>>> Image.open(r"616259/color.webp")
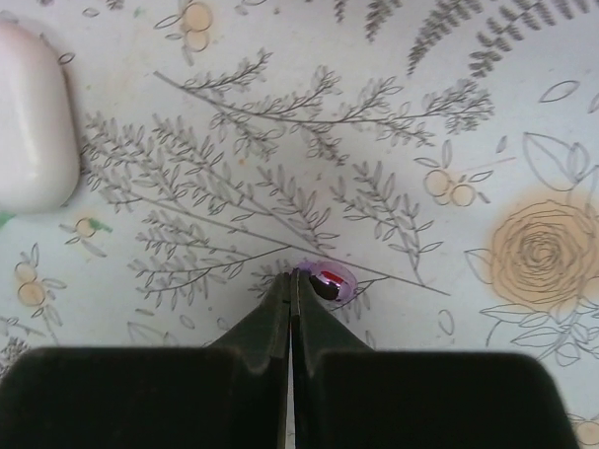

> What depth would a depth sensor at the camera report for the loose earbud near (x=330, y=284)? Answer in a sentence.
From where the picture was taken, the loose earbud near (x=330, y=284) is about 15.1cm away.
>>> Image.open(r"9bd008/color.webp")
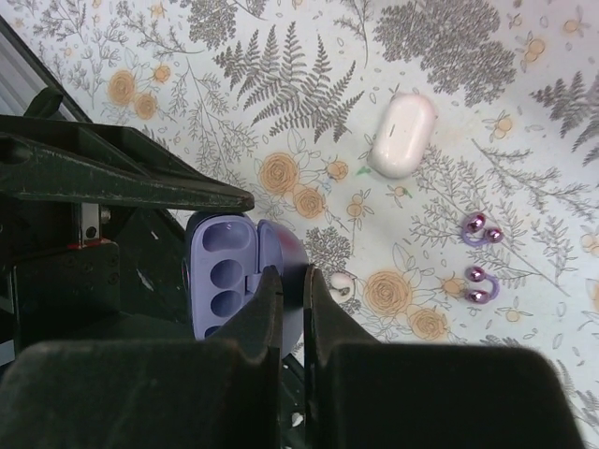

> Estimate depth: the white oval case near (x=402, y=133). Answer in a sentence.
In camera coordinates, the white oval case near (x=402, y=133) has a depth of 28.6cm.
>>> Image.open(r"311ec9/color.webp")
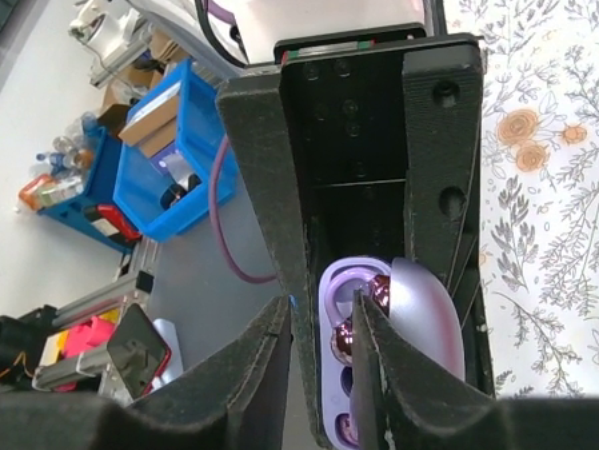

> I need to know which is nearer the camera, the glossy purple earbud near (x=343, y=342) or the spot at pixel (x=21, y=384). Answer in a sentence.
Looking at the glossy purple earbud near (x=343, y=342) and the spot at pixel (x=21, y=384), what sits nearer the lens is the glossy purple earbud near (x=343, y=342).
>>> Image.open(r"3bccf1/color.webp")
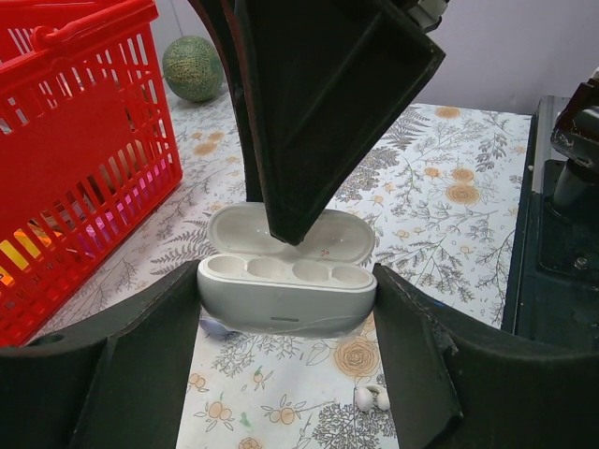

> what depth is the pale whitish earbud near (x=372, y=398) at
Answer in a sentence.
The pale whitish earbud near (x=372, y=398) appears at a camera distance of 28.5cm.
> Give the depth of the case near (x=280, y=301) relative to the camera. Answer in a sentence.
From the viewpoint of this photo, the case near (x=280, y=301) is 12.7cm away.
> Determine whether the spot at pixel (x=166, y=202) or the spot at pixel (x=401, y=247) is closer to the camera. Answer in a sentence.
The spot at pixel (x=166, y=202) and the spot at pixel (x=401, y=247) differ in depth, and the closer of them is the spot at pixel (x=401, y=247).
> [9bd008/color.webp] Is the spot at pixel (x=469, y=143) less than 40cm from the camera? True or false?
true
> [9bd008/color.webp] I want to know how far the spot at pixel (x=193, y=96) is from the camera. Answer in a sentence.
The spot at pixel (x=193, y=96) sits 37.8cm from the camera.
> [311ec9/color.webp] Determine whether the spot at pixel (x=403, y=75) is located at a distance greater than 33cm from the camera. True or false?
false
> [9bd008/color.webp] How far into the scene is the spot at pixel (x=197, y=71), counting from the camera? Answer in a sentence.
The spot at pixel (x=197, y=71) has a depth from the camera of 37.5cm.
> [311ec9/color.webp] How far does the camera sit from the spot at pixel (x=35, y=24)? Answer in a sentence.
The depth at the spot at pixel (x=35, y=24) is 259.1cm.
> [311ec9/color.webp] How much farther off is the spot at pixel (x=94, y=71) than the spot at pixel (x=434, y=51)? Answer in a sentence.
With the spot at pixel (x=434, y=51) set to zero depth, the spot at pixel (x=94, y=71) sits at 123.8cm.
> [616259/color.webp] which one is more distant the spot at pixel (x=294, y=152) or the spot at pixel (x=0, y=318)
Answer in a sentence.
Between the spot at pixel (x=294, y=152) and the spot at pixel (x=0, y=318), the object deeper in the scene is the spot at pixel (x=0, y=318).
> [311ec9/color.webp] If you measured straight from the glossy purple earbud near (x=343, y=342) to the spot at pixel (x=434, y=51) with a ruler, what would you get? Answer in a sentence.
From the glossy purple earbud near (x=343, y=342) to the spot at pixel (x=434, y=51) it is 9.1cm.
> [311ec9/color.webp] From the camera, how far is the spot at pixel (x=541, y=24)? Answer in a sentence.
The spot at pixel (x=541, y=24) is at a depth of 52.4cm.
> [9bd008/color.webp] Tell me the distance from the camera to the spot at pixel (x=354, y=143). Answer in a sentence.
The range from the camera to the spot at pixel (x=354, y=143) is 32.4cm.
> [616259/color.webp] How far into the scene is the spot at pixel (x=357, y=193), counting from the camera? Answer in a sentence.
The spot at pixel (x=357, y=193) sits 14.6cm from the camera.
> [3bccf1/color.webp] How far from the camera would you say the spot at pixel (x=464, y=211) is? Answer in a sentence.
From where the picture was taken, the spot at pixel (x=464, y=211) is about 44.0cm away.
